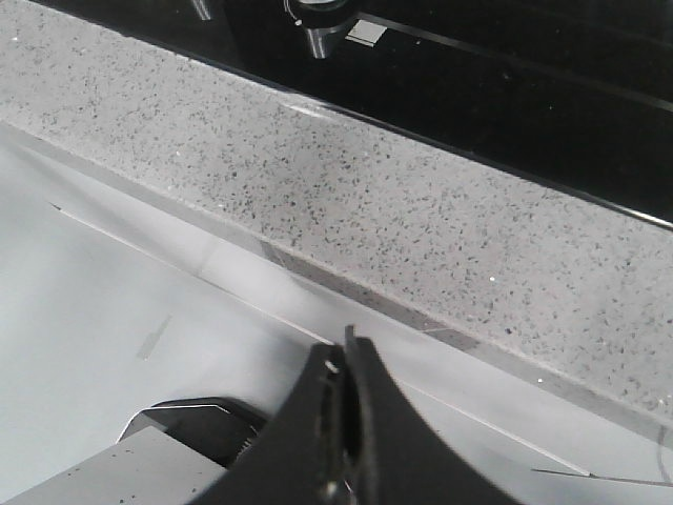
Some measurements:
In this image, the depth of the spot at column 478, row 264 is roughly 25 cm.
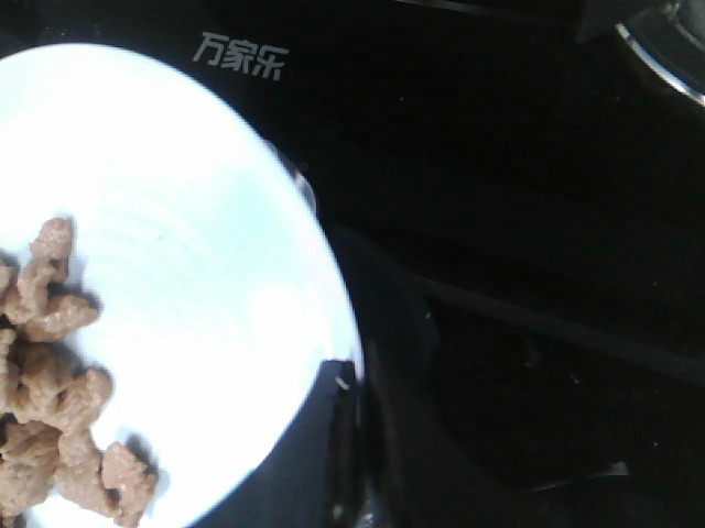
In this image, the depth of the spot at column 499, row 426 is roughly 19 cm.
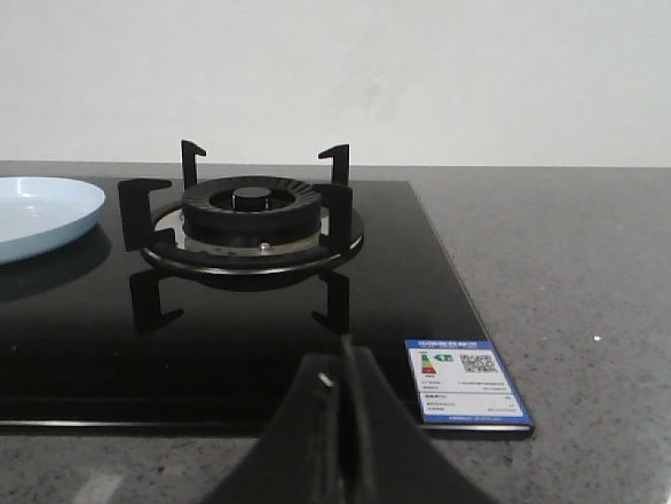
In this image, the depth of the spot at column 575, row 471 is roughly 23 cm.
